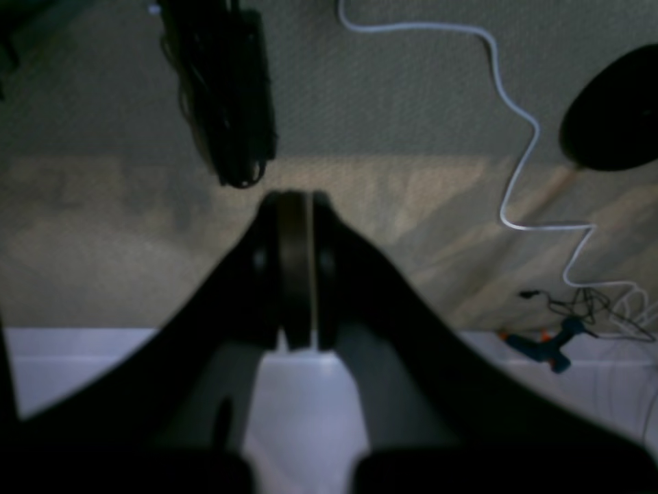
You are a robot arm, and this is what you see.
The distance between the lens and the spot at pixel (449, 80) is 0.591 m.
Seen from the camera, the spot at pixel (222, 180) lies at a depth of 0.635 m.
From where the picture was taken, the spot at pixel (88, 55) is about 0.538 m away.
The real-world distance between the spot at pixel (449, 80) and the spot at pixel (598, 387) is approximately 0.987 m.
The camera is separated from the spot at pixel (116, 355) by 1.027 m.
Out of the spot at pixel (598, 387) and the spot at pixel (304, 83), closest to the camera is the spot at pixel (304, 83).
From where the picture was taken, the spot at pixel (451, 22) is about 0.532 m away.
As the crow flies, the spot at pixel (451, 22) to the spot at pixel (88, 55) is 0.530 m.
